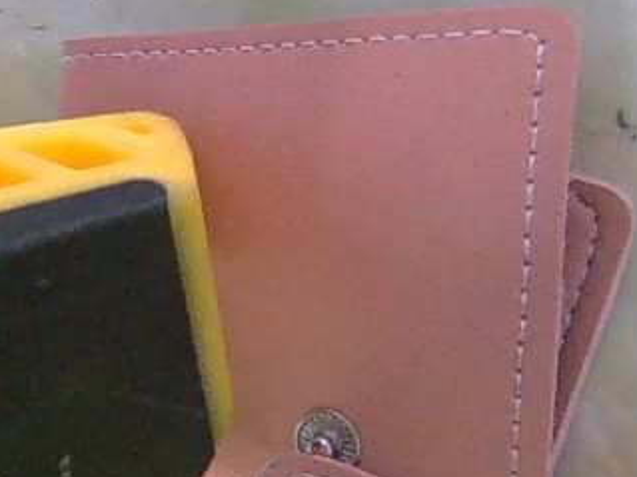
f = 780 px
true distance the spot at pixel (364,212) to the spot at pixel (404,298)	0.011 m
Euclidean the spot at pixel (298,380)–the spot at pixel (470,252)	0.028 m
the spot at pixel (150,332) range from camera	0.070 m
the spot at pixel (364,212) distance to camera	0.092 m
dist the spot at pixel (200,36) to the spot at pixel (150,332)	0.047 m
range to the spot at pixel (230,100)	0.098 m
